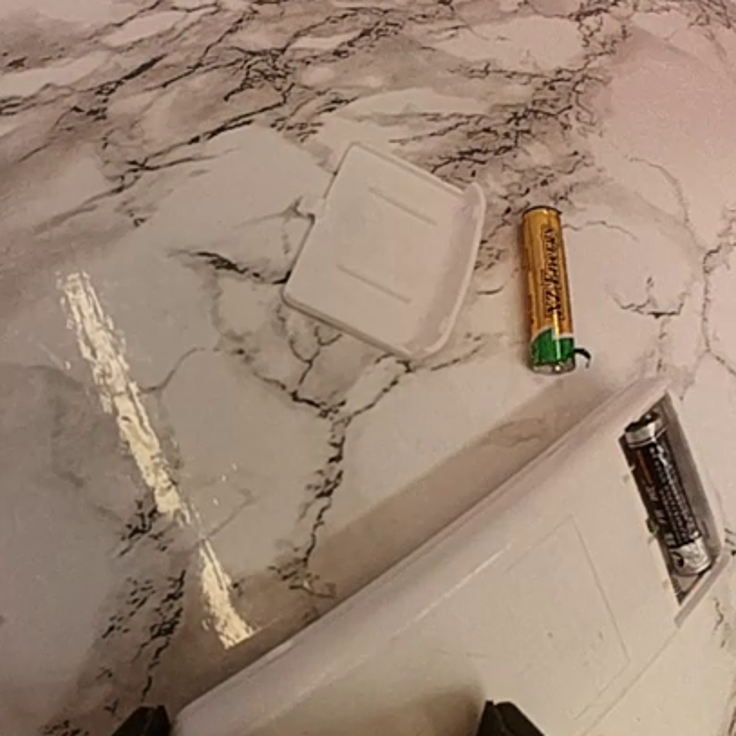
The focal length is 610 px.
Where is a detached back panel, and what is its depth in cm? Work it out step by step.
Position in the image: (384, 250)
Edge pixels: (314, 221), (468, 283)
Span in pixels = sqrt((468 - 314)^2 + (283 - 221)^2) = 166 px
Physical span: about 3.8 cm
Distance = focal length * physical span / span in pixels = 610 * 3.8 / 166 = 14.0 cm
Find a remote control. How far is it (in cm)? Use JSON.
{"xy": [452, 644], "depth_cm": 9.8}
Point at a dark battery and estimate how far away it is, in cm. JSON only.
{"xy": [668, 498], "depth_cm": 12.5}
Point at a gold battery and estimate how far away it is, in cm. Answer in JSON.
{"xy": [545, 286], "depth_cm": 13.7}
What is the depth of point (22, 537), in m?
0.101
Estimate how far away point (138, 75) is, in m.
0.129
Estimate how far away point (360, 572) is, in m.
0.116
